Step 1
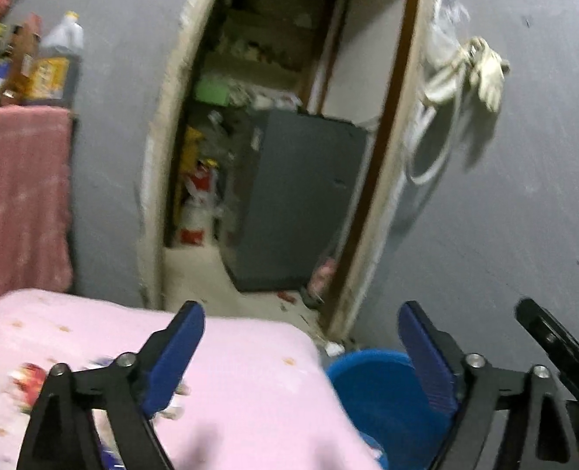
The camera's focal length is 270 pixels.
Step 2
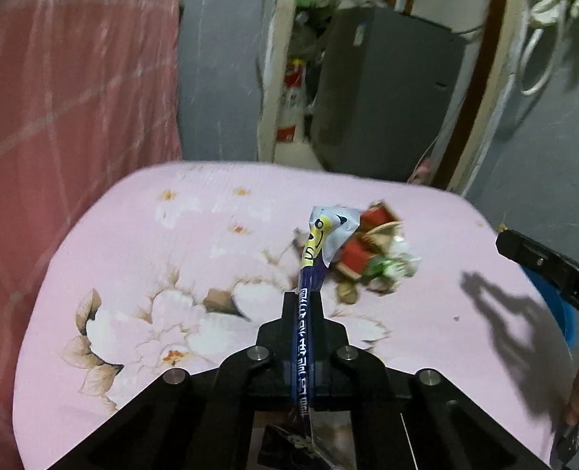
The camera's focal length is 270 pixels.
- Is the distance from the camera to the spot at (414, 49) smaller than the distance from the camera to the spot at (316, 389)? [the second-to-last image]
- No.
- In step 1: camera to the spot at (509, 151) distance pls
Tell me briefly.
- About 531 millimeters from the camera.
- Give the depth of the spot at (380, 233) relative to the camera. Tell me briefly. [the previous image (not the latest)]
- About 893 millimeters from the camera.
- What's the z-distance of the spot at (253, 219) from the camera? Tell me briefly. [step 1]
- 1118 millimeters or so.
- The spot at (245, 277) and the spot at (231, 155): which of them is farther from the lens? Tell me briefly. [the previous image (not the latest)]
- The spot at (231, 155) is further away.
